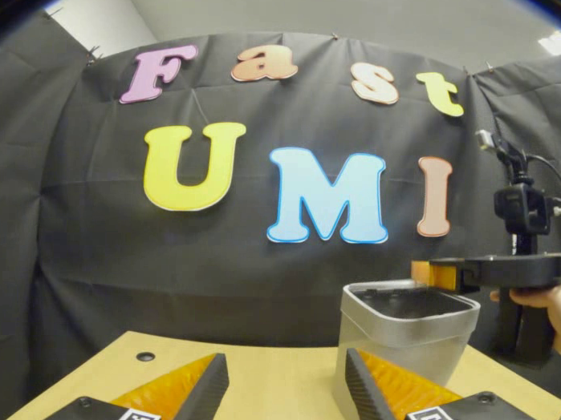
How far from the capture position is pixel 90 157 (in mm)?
740

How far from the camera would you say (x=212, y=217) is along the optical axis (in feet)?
2.468

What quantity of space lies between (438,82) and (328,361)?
4.210 feet

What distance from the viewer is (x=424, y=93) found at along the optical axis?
83.2cm

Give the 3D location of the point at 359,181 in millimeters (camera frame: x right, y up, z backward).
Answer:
(249, 107, -781)

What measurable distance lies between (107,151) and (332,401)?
1092mm

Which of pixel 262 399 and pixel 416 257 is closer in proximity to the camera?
pixel 262 399

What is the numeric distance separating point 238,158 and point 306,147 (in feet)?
0.715

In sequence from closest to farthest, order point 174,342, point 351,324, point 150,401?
point 150,401
point 351,324
point 174,342

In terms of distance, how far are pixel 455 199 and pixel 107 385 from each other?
1275 mm

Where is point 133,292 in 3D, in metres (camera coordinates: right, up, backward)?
(-0.489, -0.292, -0.704)

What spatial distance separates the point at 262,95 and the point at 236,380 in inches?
38.64

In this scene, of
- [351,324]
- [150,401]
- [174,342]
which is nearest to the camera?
[150,401]

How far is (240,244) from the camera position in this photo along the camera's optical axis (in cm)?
74.9

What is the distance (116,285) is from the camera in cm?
70.0

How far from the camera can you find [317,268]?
76.0cm

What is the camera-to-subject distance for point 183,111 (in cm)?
79.3

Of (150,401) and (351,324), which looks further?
(351,324)

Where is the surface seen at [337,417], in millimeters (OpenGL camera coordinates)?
(120, -475, -351)

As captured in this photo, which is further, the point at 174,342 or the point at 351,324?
the point at 174,342

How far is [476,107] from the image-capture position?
0.830 meters

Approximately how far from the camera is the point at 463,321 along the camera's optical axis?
0.304m

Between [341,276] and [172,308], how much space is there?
55.7 centimetres
